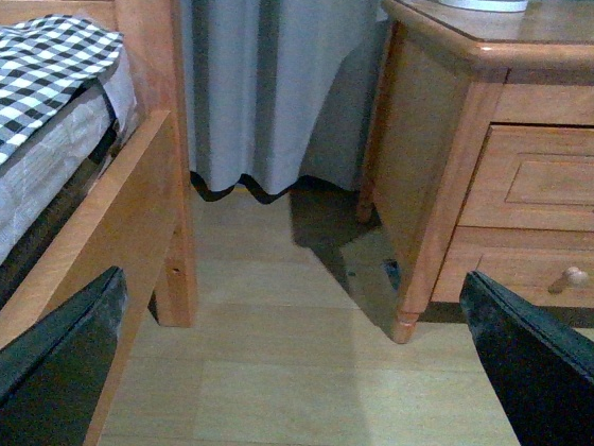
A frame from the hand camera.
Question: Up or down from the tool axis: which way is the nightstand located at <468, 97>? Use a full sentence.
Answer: In the gripper's own frame, pointing straight at the nightstand located at <468, 97> requires the gripper to move down.

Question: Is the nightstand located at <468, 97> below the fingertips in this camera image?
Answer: No.

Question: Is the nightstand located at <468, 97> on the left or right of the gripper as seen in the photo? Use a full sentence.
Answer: Measured against the claw, the nightstand located at <468, 97> lies right.

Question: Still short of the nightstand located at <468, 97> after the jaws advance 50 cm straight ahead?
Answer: no

